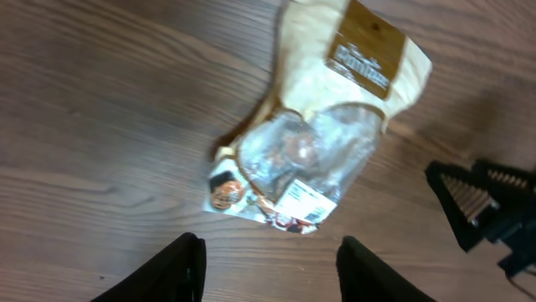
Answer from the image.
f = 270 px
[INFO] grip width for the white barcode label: 4.8 cm
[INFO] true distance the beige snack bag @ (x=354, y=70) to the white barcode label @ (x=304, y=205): 13.2 cm
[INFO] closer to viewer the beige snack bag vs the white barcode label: the beige snack bag
